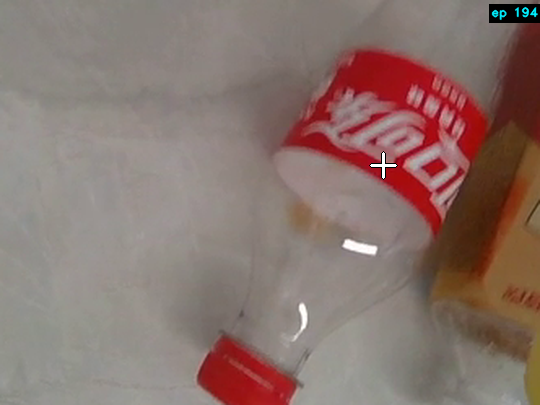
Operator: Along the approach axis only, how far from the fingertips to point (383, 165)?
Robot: 106 millimeters.
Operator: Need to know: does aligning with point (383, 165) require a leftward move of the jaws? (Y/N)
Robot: N.
